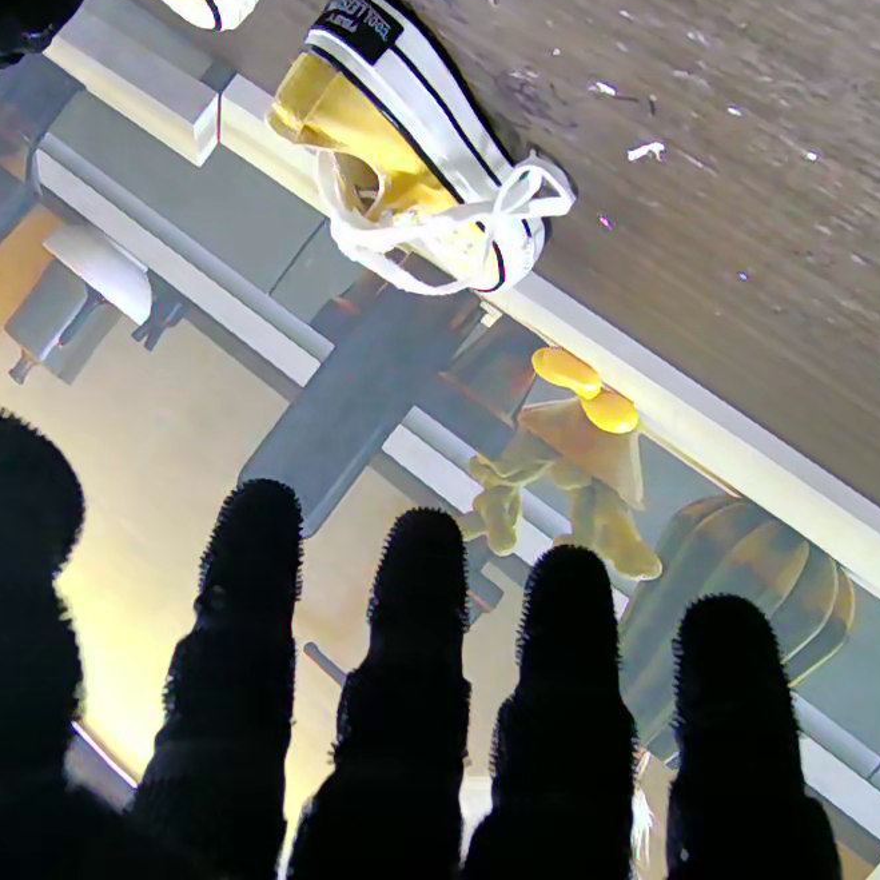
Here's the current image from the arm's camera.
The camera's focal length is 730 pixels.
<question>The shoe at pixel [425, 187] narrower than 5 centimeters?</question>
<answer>no</answer>
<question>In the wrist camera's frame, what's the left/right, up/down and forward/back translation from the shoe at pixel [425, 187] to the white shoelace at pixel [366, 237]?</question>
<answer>left 2.9 centimeters, then down 2.0 centimeters, then forward 1.4 centimeters</answer>
